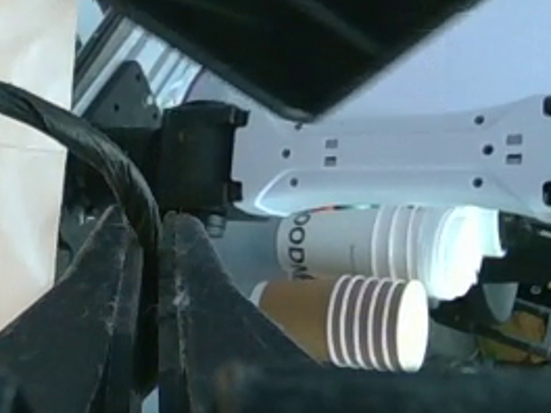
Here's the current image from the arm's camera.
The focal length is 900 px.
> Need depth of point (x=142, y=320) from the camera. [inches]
Around 3.8 in
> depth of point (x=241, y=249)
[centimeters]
Around 91.0 cm
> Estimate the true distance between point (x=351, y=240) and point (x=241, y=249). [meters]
Around 0.112 m
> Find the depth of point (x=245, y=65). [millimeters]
Around 158 mm
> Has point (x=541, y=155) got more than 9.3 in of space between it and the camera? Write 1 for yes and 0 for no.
1
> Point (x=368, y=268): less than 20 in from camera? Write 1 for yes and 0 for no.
0
